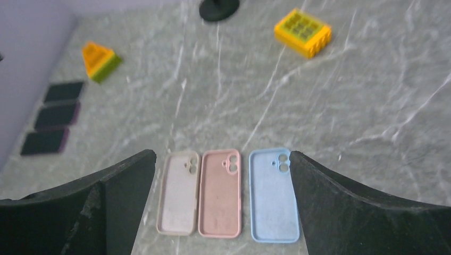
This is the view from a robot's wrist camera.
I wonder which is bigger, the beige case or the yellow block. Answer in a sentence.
In reality, between the beige case and the yellow block, the bigger object is the beige case.

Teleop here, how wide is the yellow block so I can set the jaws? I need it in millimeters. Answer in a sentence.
To fit around the yellow block, the fingers should spread 74 millimetres.

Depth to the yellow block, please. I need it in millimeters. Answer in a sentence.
The picture puts the yellow block at a depth of 462 millimetres.

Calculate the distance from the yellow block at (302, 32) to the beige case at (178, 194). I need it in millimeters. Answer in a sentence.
From the yellow block to the beige case it is 402 millimetres.

